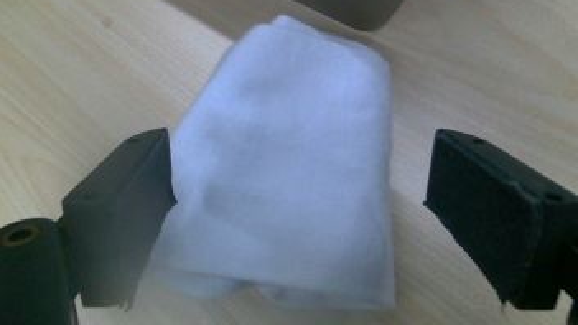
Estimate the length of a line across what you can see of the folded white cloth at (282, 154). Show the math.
Real size ≈ 11.4 cm
Endpoints: (269, 296), (295, 20)
Size in the image = √((295 - 269)² + (296 - 20)²) = 277 px
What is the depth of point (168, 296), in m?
0.149
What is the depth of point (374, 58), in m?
0.149
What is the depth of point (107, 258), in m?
0.066
